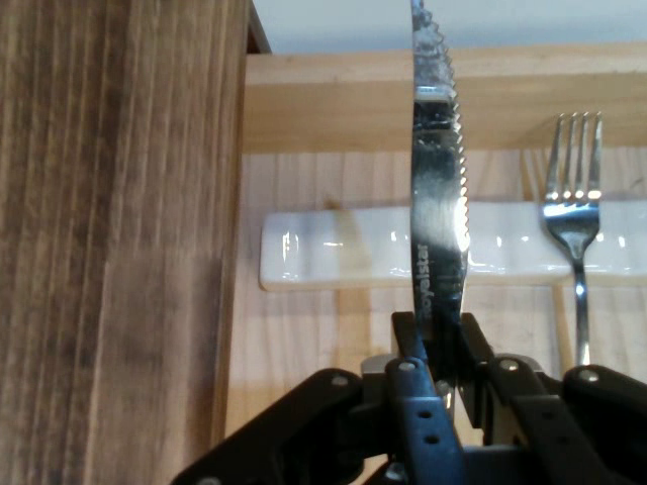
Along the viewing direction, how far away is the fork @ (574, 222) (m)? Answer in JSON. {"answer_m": 0.317}
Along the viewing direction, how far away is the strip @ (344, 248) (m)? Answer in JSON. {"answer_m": 0.333}
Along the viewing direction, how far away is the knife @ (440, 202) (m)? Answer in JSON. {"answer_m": 0.170}
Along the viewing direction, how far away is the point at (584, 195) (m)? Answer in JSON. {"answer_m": 0.316}
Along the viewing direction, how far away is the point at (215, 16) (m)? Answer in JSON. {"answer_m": 0.261}
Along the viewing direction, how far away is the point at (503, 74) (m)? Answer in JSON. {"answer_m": 0.279}
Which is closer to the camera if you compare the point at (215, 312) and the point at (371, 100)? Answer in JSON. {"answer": "point at (215, 312)"}
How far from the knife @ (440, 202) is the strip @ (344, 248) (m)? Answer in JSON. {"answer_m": 0.165}
